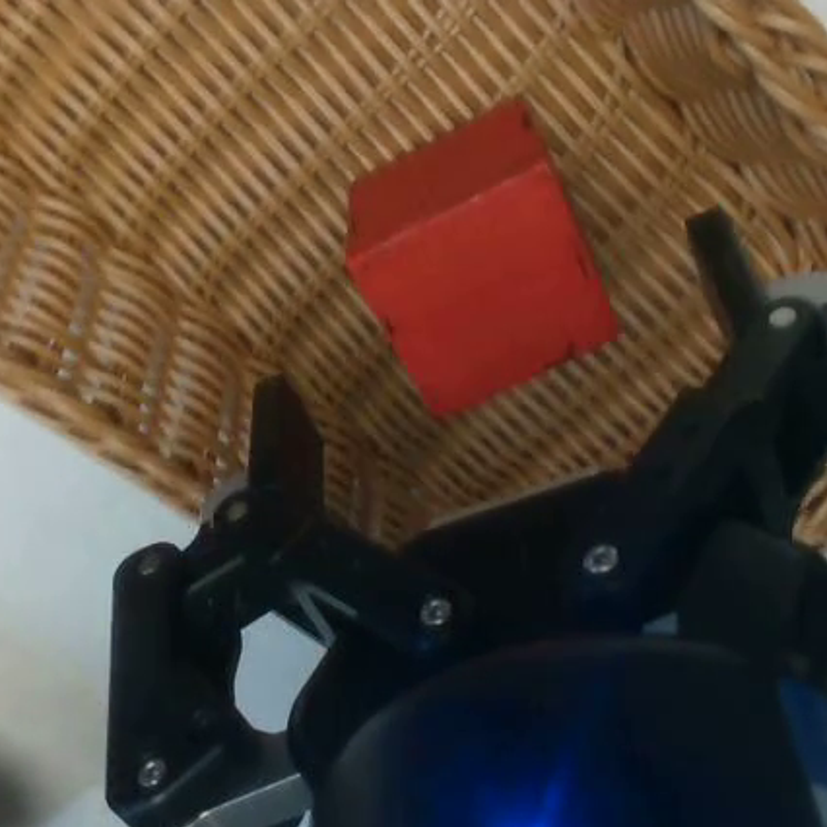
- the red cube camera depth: 10.4 inches
